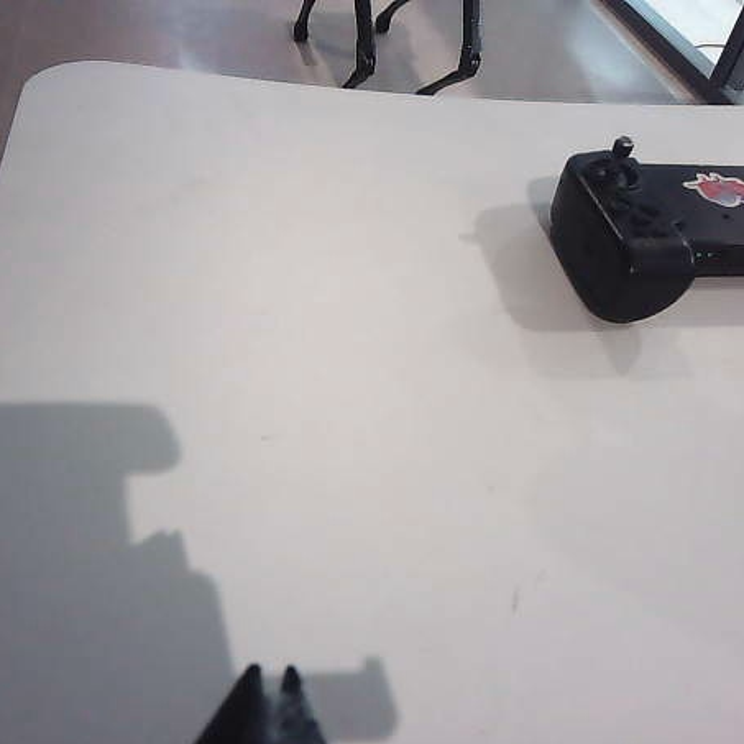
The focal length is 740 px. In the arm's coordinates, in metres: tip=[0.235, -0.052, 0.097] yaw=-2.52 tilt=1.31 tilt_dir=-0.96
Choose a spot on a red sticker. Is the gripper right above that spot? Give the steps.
Red sticker: pixel (730, 192)
Where the gripper would land: below the image
Offset right in the image ≈ 0.227 m
Offset up in the image ≈ 0.342 m
Image right, in the arm's axes = (cos(yaw), sin(yaw)) = (cos(-2.52), sin(-2.52)) = (-0.813, -0.582)
Image up, in the arm's axes = (-sin(yaw), cos(yaw)) = (0.582, -0.813)
Move = offset right * image right + offset up * image up = 0.227 * (-0.813, -0.582) + 0.342 * (0.582, -0.813) = (0.014, -0.410) m
Goal = tip + move = (0.235, -0.052) + (0.014, -0.410) = (0.249, -0.462) m
Distance to move = sqrt(0.014^2 + (-0.410)^2) = 0.410 m
Lined up (within 0.02 m)? 0.410 >= 0.02, so no
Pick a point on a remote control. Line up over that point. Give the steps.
Remote control: pixel (639, 229)
Where the gripper would land: below the image
Offset right in the image ≈ 0.153 m
Offset up in the image ≈ 0.275 m
Image right, in the arm's axes = (cos(yaw), sin(yaw)) = (cos(-2.52), sin(-2.52)) = (-0.813, -0.582)
Image up, in the arm's axes = (-sin(yaw), cos(yaw)) = (0.582, -0.813)
Move = offset right * image right + offset up * image up = 0.153 * (-0.813, -0.582) + 0.275 * (0.582, -0.813) = (0.036, -0.313) m
Goal = tip + move = (0.235, -0.052) + (0.036, -0.313) = (0.271, -0.365) m
Distance to move = sqrt(0.036^2 + (-0.313)^2) = 0.315 m
Lined up before the move (within 0.02 m)? 0.315 >= 0.02, so no
